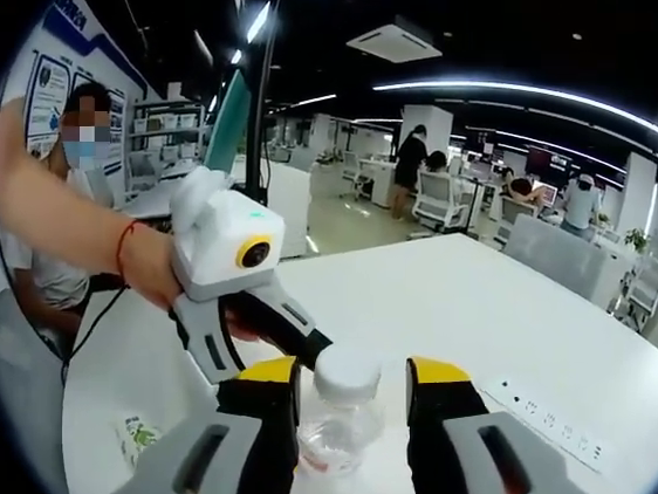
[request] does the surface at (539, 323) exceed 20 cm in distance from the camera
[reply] Yes.
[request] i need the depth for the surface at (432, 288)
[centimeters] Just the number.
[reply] 49.6
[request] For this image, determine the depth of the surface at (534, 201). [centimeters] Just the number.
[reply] 169.0
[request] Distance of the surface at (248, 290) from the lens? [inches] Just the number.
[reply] 7.2
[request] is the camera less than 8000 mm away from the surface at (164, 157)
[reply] Yes.
